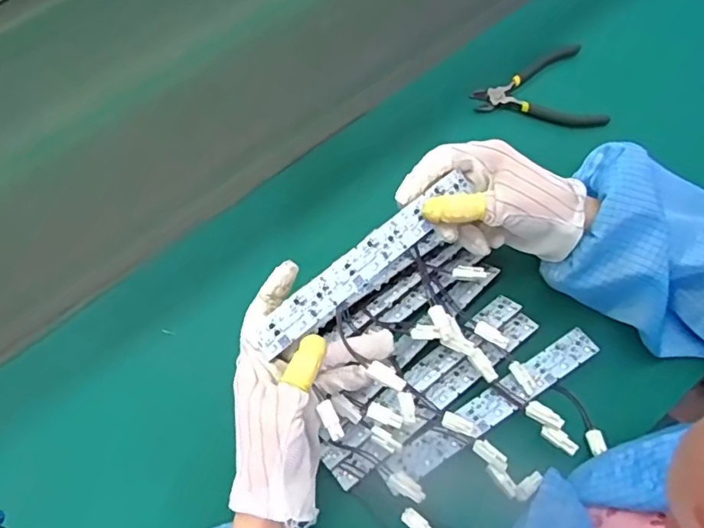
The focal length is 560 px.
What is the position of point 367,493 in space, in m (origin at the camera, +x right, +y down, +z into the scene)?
(0.011, 0.165, 0.408)

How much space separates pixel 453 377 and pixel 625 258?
0.15 m

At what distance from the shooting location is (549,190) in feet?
1.31

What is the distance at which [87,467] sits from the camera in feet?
1.48

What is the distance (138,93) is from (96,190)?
0.405 ft

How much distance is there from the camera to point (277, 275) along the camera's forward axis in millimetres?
380

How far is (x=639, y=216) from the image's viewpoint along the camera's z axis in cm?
38.8

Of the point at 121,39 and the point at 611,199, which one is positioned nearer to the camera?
the point at 611,199

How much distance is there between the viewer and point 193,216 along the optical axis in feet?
1.72

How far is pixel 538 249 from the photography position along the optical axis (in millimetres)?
430

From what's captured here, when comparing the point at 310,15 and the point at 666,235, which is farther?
the point at 310,15

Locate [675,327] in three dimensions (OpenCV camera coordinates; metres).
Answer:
(0.259, 0.051, 0.453)

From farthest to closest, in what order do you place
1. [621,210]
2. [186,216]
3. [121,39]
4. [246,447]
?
[121,39], [186,216], [621,210], [246,447]

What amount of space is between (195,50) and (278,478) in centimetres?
45.5

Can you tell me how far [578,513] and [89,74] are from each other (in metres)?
0.60

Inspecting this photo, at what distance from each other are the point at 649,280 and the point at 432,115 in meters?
0.24

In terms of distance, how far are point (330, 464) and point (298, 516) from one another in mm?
79

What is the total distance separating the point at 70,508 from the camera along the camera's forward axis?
1.427ft

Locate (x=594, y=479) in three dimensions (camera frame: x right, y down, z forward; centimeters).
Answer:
(13.3, 11.8, 30.9)

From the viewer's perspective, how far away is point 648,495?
280 millimetres

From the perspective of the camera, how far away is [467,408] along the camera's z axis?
1.410 ft

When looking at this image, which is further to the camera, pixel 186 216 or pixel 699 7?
pixel 699 7

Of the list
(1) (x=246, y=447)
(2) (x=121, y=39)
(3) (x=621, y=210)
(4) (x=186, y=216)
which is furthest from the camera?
(2) (x=121, y=39)
